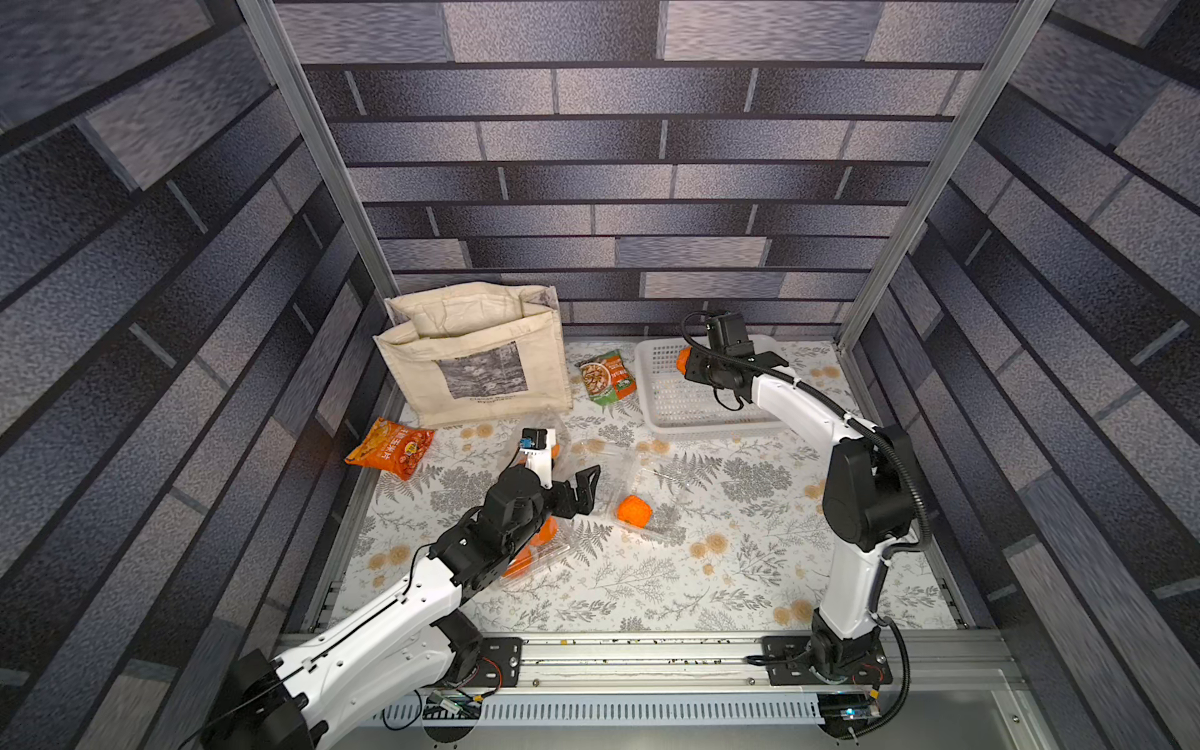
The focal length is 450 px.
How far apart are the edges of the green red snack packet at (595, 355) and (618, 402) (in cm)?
14.0
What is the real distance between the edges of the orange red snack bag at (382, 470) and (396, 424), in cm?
10.6
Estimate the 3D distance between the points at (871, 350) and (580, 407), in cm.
77.6
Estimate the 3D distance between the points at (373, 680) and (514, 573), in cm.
27.4
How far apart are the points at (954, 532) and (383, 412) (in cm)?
128.8
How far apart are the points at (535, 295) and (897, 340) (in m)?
0.84
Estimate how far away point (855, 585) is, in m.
0.59
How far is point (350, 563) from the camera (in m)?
0.87
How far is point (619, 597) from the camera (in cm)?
82.5
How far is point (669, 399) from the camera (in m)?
1.11
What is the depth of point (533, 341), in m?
0.93
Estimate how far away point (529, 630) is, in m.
0.79
